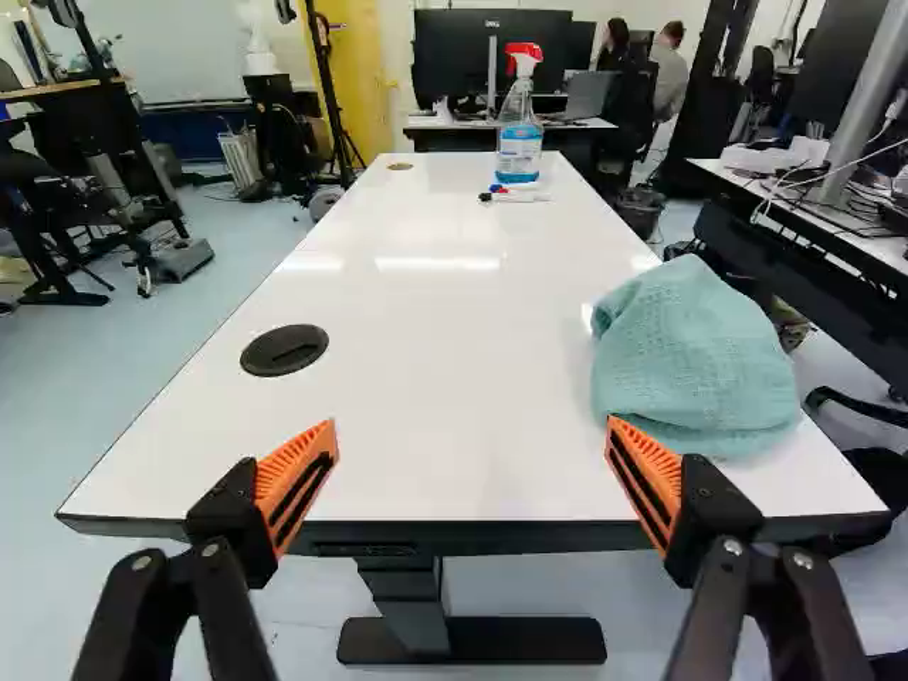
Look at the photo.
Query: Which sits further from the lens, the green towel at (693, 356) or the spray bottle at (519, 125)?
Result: The farther one is the spray bottle.
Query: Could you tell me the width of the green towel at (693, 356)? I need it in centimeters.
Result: Maybe 16.5 cm.
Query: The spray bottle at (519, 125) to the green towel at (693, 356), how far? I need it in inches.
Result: My estimate is 29.0 in.
